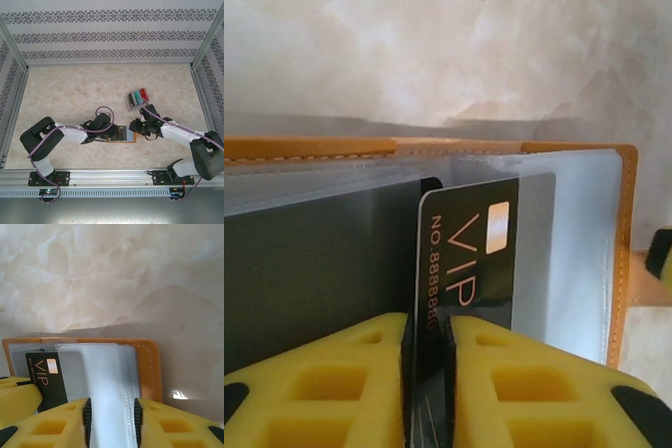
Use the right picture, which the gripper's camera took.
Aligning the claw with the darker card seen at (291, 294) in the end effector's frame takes 2.4 cm to the left and 1.6 cm up.
